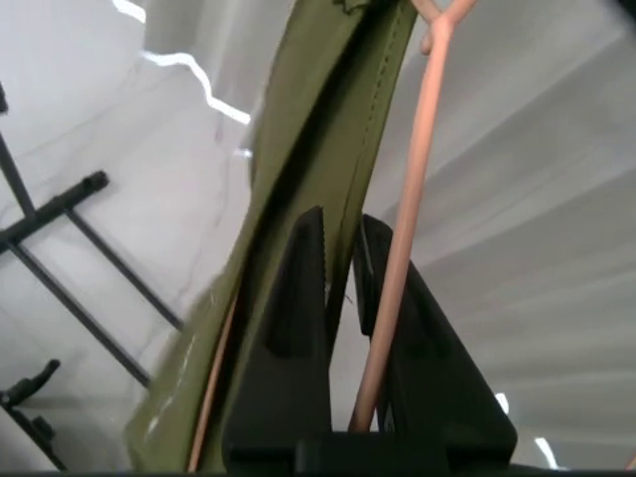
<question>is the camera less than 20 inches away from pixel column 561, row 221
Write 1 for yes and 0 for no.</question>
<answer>0</answer>
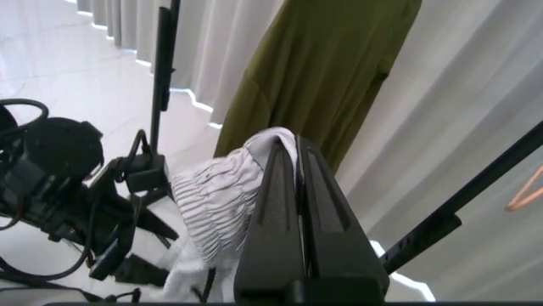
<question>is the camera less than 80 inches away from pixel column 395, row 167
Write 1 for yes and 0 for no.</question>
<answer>1</answer>
